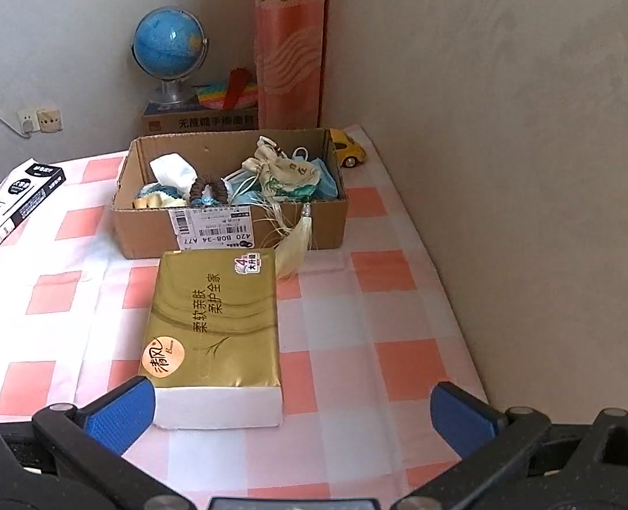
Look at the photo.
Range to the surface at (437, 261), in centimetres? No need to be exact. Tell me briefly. 43 cm from the camera.
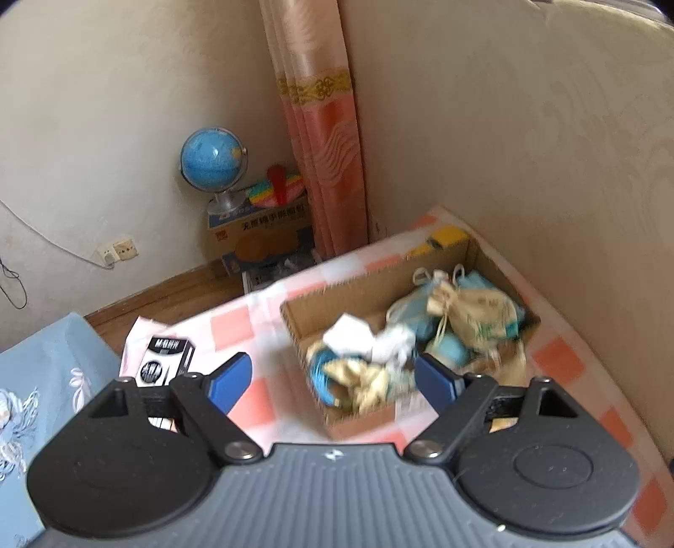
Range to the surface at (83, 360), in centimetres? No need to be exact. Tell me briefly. 57 cm from the camera.
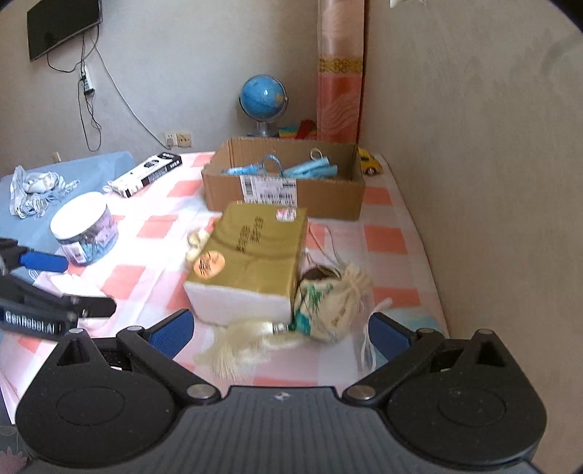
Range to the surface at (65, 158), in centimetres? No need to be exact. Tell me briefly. 139 cm from the camera.
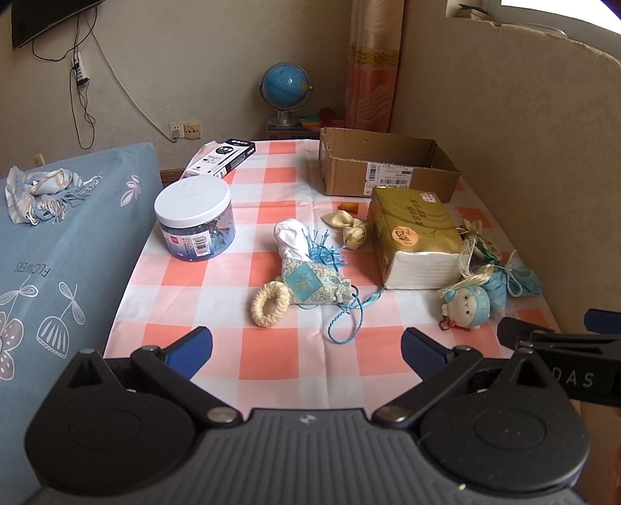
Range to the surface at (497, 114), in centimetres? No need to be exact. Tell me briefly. 40 cm from the camera.
